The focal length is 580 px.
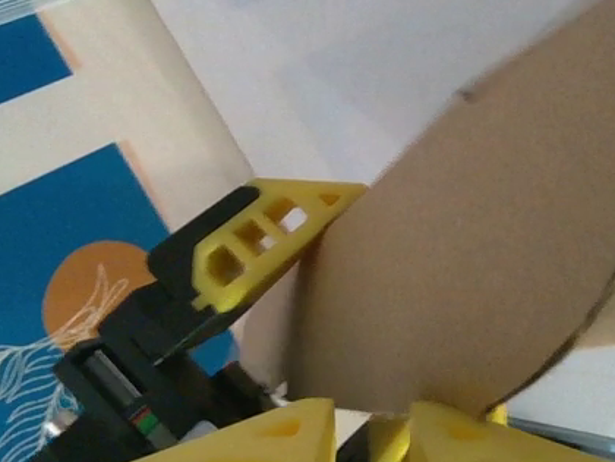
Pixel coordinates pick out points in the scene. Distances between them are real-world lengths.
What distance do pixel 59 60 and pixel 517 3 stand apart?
70.0 cm

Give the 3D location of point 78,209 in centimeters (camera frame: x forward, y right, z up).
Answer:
(78.0, -29.6, 2.9)

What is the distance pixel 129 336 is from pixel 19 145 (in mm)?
706

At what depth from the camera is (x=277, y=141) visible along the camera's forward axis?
659 millimetres

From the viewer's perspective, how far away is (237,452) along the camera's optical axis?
73 mm

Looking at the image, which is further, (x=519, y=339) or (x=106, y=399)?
(x=106, y=399)

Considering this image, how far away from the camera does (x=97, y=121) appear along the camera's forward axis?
0.806 m

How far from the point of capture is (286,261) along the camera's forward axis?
0.558 ft

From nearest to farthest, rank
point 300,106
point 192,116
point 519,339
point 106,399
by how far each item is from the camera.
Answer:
1. point 519,339
2. point 106,399
3. point 300,106
4. point 192,116

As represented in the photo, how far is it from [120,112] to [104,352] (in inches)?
27.75

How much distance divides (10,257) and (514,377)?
77.9cm

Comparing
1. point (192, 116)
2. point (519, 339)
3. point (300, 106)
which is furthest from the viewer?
point (192, 116)

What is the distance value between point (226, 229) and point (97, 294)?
649 millimetres

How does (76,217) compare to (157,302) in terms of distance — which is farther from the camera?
(76,217)

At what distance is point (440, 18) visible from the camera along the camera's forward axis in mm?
329

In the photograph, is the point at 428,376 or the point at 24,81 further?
the point at 24,81

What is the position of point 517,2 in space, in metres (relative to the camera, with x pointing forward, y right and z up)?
(0.275, 0.105, 0.114)

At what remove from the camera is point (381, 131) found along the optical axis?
1.471 ft

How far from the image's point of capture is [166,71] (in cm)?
84.0

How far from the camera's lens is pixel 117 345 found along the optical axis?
164 millimetres

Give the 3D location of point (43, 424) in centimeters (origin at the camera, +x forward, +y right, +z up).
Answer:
(72.6, -31.5, -23.2)

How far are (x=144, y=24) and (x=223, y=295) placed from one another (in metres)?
0.778

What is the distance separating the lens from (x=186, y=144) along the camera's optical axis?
83.0 centimetres
